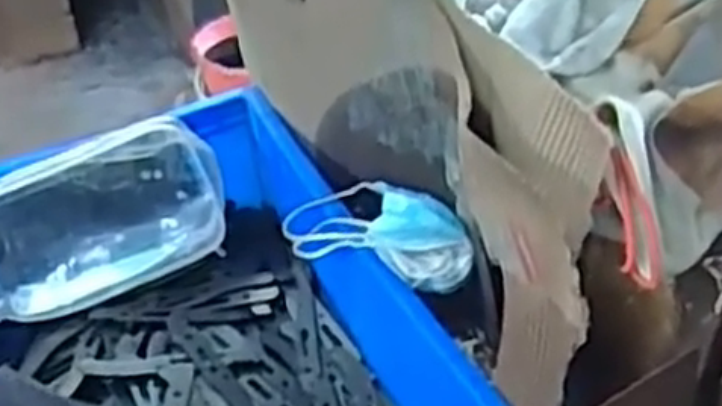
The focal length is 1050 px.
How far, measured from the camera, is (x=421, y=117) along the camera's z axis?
0.680m

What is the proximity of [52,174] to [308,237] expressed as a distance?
0.697 feet

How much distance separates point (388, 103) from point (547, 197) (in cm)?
22.1

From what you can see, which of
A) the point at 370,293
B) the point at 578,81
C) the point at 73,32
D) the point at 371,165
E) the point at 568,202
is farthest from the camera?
the point at 73,32

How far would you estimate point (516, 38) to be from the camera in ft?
1.912

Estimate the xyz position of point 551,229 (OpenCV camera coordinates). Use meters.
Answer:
(0.093, 0.013, 0.511)

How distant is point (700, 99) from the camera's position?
53.3cm

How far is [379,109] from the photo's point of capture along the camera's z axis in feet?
2.332

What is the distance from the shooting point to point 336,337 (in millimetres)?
771

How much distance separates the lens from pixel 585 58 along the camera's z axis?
0.590 meters

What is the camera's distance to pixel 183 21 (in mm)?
2263

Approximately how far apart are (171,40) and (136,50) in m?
0.078

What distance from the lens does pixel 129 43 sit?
2296 millimetres

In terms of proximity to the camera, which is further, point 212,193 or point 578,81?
point 212,193

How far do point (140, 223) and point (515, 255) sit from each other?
33.9cm

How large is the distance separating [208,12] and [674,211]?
5.697 feet

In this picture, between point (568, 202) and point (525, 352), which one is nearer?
point (568, 202)

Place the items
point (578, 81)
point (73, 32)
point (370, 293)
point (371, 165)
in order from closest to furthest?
point (578, 81), point (370, 293), point (371, 165), point (73, 32)

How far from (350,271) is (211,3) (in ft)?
4.957

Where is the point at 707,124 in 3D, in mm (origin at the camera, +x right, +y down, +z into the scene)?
(179, -40, 540)

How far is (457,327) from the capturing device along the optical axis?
75.7cm

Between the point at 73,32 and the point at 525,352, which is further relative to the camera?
the point at 73,32

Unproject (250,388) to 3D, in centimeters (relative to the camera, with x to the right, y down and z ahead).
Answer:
(-7.8, 13.1, 73.8)
